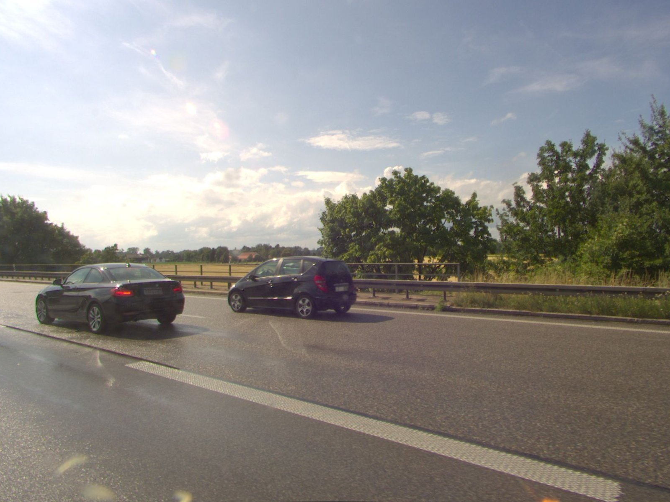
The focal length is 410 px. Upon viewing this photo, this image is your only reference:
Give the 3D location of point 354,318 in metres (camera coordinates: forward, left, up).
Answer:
(10.56, -0.50, -1.67)

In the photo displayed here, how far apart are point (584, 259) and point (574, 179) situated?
168 inches

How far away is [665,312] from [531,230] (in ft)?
25.5

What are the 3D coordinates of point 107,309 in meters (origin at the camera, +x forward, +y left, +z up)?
(8.36, 4.65, -1.16)

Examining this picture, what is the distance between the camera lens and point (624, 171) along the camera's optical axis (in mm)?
15701

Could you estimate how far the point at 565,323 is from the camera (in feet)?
31.3

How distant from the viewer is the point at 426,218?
72.4ft

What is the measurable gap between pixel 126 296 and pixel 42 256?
49.8m

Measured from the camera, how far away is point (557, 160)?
1862 centimetres

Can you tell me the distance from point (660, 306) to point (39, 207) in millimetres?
60195

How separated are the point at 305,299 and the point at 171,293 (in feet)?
10.6

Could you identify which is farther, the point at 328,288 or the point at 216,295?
the point at 216,295

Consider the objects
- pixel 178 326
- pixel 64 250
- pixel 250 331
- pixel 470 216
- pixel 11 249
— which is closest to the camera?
pixel 250 331

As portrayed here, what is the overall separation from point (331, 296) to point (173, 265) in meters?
16.7

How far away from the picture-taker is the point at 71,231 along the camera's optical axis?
5221 centimetres

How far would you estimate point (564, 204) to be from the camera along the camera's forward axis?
17.1 m

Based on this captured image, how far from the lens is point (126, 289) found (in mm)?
8246

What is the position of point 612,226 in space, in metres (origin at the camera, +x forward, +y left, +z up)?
(14.29, -9.60, 0.83)

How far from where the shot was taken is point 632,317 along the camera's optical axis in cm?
986

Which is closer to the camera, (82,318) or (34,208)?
(82,318)

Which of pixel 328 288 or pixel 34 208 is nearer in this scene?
pixel 328 288

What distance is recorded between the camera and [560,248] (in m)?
16.8

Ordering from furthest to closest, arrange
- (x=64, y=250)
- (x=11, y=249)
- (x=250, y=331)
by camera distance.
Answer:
(x=64, y=250)
(x=11, y=249)
(x=250, y=331)
